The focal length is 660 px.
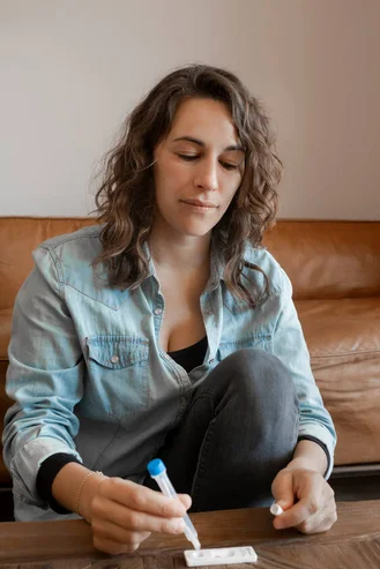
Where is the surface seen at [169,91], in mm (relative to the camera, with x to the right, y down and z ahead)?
(-33, -308, 1055)

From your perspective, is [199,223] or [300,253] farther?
[300,253]

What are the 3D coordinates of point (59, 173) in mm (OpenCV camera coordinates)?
(-488, -414, 2458)

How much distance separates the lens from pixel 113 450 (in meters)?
1.05

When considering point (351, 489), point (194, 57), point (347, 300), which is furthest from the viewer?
point (194, 57)

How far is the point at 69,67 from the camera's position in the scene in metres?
2.43

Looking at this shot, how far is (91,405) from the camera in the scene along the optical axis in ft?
3.44

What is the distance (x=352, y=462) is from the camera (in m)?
1.64

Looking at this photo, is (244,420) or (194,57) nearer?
(244,420)

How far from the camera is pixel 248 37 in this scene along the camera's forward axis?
2.55 m

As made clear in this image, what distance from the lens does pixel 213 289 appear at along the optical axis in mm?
1109

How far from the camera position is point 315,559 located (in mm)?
633

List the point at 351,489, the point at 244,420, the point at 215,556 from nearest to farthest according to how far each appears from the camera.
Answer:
the point at 215,556
the point at 244,420
the point at 351,489

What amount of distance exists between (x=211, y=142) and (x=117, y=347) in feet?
1.15

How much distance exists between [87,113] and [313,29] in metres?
0.94

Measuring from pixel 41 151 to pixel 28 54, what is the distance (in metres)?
0.35

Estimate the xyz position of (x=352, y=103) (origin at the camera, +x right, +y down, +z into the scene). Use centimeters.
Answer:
(65, -73, 266)

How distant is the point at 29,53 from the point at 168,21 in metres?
0.53

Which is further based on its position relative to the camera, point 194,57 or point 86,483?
point 194,57

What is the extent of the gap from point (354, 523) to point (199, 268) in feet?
1.82

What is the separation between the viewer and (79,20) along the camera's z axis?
7.94 ft

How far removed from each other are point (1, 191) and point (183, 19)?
94cm

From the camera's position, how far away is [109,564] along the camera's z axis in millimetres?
611
